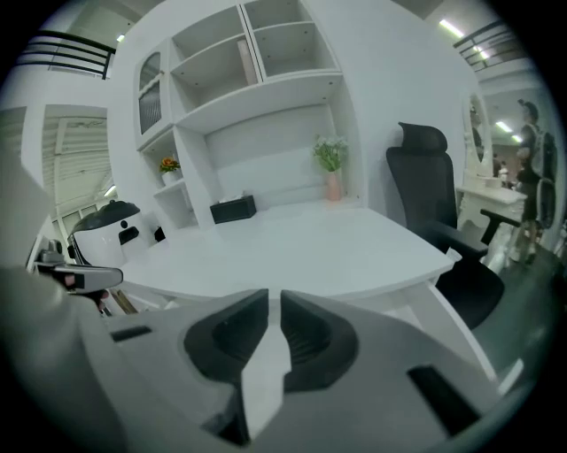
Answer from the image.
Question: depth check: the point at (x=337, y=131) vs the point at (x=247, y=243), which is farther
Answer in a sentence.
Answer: The point at (x=337, y=131) is the farther one.

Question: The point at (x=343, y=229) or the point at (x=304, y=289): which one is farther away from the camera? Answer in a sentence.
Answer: It's the point at (x=343, y=229).

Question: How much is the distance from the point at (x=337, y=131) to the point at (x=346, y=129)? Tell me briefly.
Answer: Approximately 10.3 cm.

